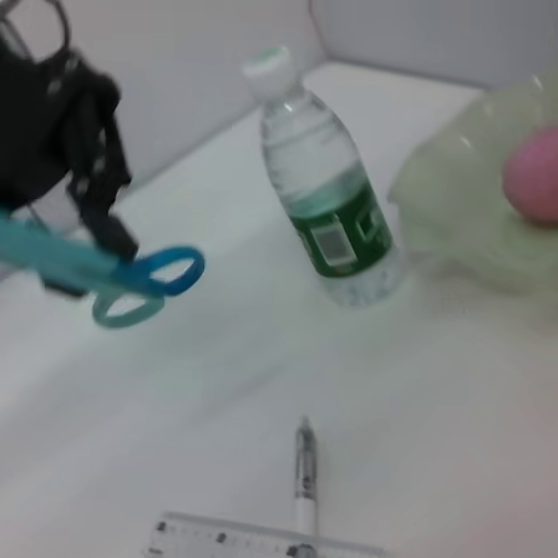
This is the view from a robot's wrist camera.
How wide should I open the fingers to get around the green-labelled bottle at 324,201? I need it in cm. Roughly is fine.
Roughly 6 centimetres
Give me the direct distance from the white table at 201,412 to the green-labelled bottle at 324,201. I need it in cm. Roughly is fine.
Roughly 17 centimetres
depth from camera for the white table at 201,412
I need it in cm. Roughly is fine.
Roughly 52 centimetres
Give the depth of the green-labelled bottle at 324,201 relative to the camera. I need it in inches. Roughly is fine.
Roughly 19 inches
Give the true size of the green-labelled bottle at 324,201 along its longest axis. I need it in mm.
Roughly 183 millimetres
